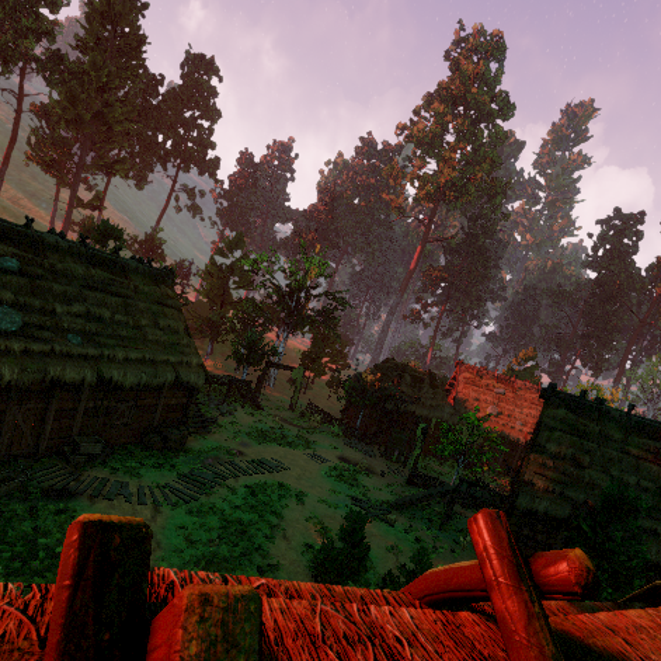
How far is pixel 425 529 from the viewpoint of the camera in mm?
19891

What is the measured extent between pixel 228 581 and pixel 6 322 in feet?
53.8

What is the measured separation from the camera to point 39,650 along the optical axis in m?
0.89

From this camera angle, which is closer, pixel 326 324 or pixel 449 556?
pixel 449 556

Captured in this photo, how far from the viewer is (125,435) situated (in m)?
19.2

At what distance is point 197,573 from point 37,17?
188 feet

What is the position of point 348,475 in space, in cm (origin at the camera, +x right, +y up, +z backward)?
(96, -790, -2366)

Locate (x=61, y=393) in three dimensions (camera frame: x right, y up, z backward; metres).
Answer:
(-9.81, -2.36, -16.06)

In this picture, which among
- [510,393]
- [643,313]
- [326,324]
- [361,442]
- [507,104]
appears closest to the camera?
[361,442]

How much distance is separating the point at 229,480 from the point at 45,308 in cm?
981

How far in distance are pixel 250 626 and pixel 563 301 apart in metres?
82.0

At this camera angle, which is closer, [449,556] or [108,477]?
[108,477]

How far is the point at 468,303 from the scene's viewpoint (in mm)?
72698

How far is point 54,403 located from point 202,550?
7.58 meters

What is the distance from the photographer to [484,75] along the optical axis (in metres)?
69.7

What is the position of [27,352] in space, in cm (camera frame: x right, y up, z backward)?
(-1007, -81, -1477)

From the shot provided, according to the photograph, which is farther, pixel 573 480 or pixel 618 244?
pixel 618 244

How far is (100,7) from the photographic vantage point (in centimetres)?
4895

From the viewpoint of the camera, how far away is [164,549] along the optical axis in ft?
43.7

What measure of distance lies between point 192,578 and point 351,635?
1.77 ft

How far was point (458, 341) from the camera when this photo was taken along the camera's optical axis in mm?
74439

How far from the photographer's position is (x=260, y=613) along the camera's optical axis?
35.0 inches

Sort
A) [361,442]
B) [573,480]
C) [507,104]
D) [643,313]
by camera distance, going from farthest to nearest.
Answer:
1. [643,313]
2. [507,104]
3. [361,442]
4. [573,480]
